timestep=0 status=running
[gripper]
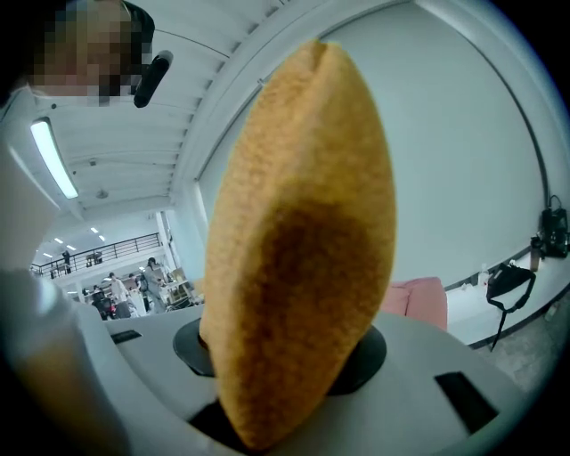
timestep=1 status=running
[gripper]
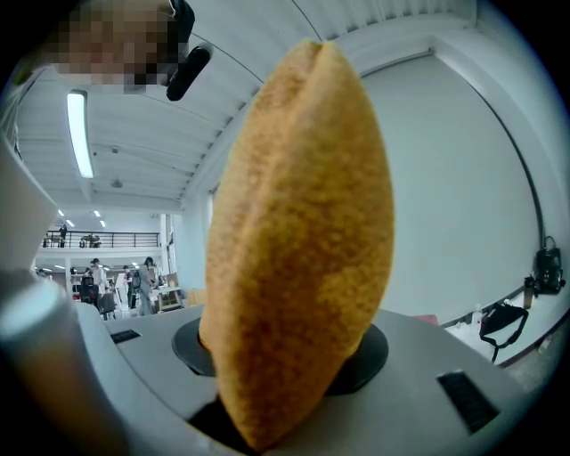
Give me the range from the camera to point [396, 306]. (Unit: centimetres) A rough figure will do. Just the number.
64
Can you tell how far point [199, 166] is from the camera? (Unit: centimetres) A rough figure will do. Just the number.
170
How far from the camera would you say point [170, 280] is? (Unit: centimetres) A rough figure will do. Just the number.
235
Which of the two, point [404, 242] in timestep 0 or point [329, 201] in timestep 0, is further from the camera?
point [404, 242] in timestep 0
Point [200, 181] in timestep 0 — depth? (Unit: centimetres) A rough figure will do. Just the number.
180
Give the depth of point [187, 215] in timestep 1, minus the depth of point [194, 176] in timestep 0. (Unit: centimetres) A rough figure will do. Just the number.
44
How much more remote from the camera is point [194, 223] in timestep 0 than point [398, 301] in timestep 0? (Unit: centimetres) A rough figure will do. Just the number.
137
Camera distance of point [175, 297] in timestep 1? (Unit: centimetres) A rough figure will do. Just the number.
207
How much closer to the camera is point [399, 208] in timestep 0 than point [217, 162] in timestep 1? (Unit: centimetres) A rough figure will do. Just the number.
94
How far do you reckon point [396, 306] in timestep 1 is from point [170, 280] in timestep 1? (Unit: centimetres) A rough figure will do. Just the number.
372
